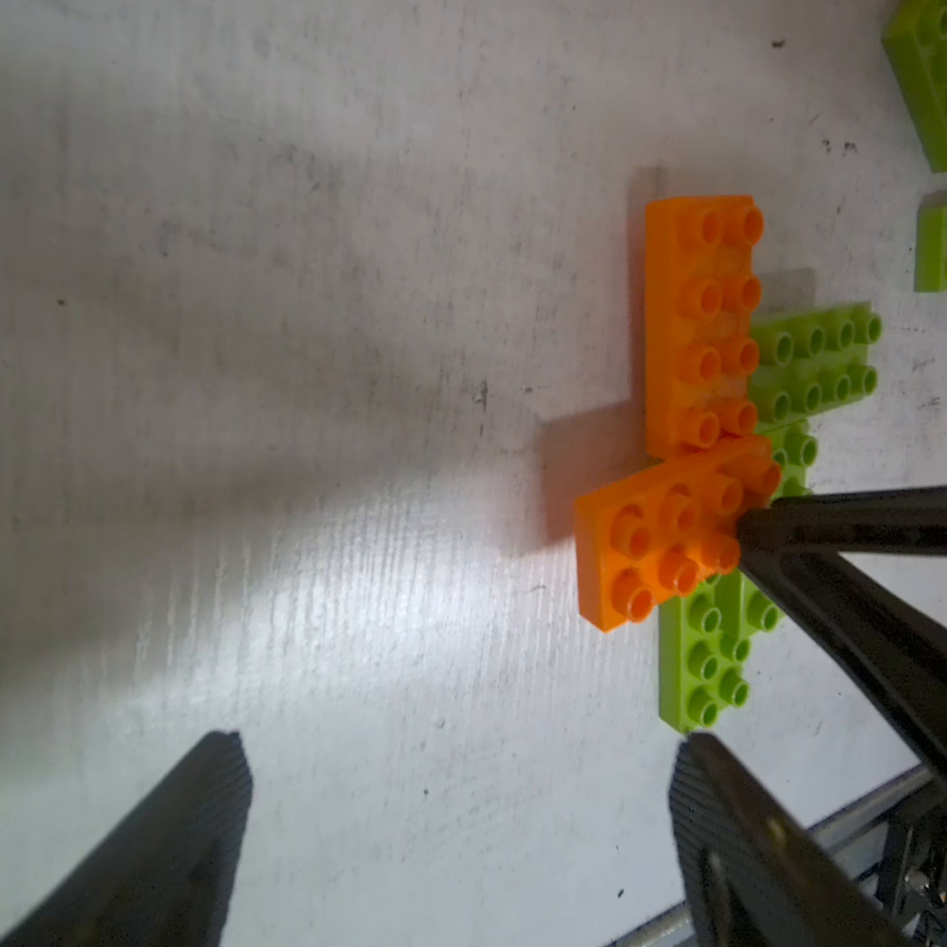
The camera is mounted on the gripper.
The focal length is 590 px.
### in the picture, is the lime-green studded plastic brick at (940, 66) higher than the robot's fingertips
Yes.

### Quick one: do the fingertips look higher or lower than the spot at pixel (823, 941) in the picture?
In the picture, the fingertips appear higher than the spot at pixel (823, 941).

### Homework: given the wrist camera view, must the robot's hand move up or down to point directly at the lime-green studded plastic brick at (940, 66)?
It's up.

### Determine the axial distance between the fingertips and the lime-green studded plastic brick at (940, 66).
Approx. 17.4 centimeters.

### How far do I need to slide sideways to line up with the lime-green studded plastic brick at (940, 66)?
That's 16.8 centimeters right.

